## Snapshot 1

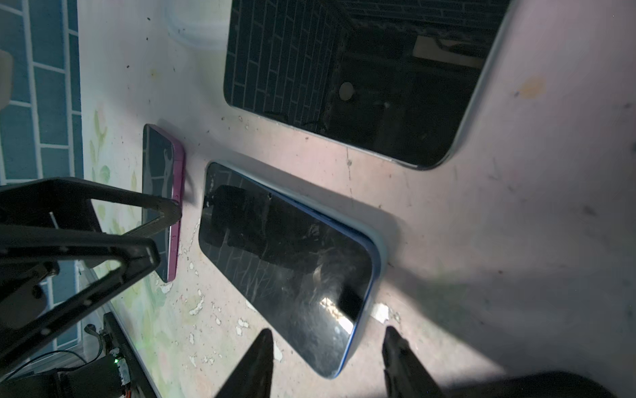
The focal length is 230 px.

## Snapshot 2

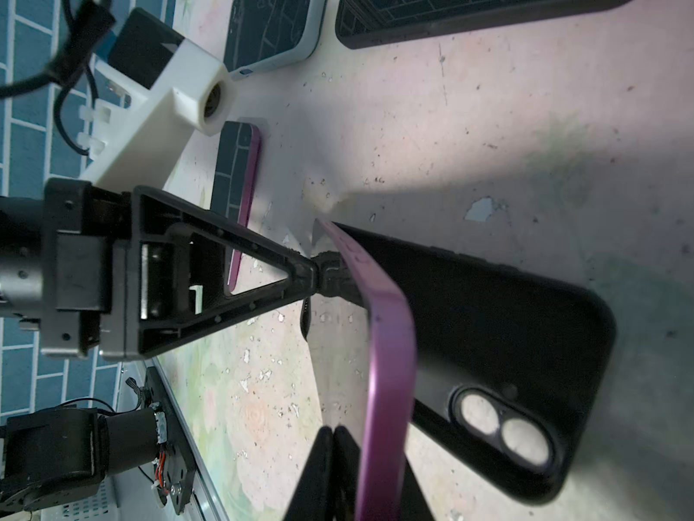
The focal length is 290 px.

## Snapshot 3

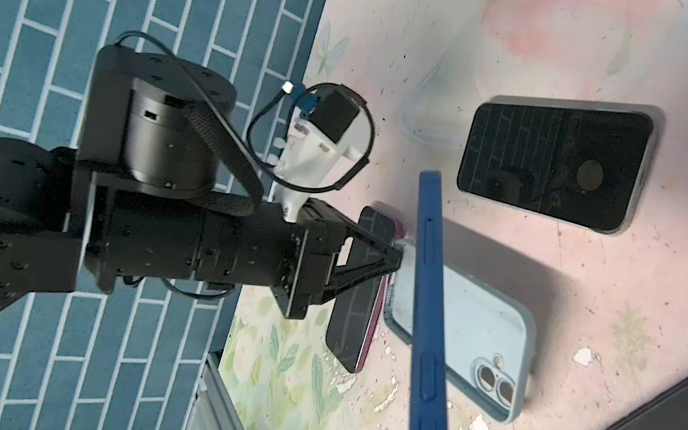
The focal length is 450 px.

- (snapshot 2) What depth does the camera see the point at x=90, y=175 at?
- About 136 millimetres.
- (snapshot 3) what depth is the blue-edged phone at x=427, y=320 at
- About 101 millimetres.
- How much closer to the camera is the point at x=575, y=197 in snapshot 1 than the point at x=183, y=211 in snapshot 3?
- 197 millimetres.
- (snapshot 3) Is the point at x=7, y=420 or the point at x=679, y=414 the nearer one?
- The point at x=679, y=414.
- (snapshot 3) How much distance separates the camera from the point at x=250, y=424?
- About 629 millimetres.
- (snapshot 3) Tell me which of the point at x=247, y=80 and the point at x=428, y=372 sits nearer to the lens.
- The point at x=428, y=372.
